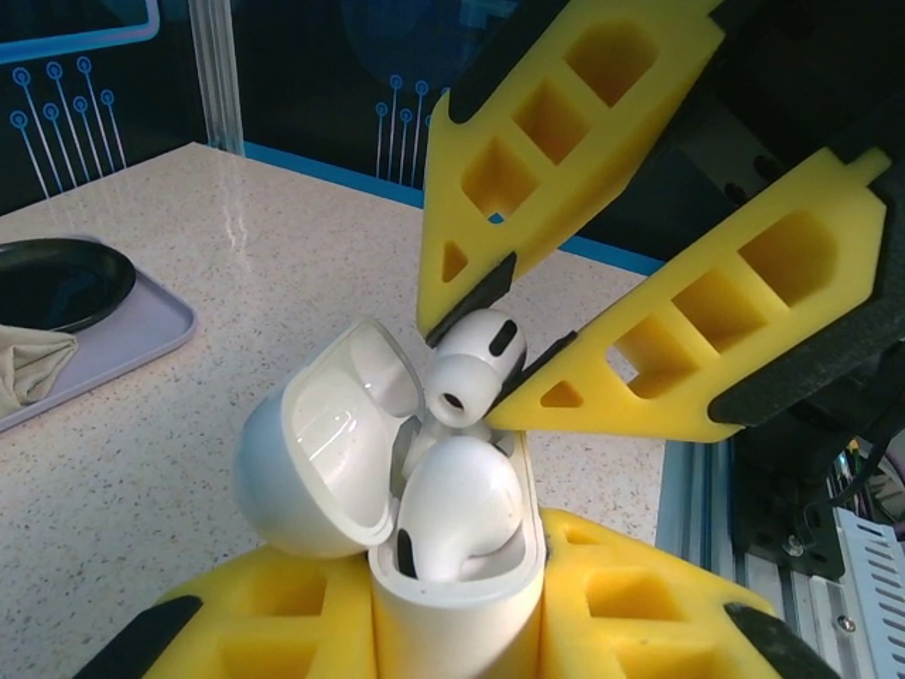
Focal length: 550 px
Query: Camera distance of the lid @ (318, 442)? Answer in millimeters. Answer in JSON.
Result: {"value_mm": 64}
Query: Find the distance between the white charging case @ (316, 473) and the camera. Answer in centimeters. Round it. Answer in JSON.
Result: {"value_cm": 6}
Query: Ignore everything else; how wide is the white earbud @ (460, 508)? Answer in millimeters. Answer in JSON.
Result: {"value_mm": 15}
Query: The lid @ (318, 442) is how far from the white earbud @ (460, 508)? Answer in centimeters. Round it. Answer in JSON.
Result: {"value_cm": 2}
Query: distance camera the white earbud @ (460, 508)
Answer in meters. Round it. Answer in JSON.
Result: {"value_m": 0.06}
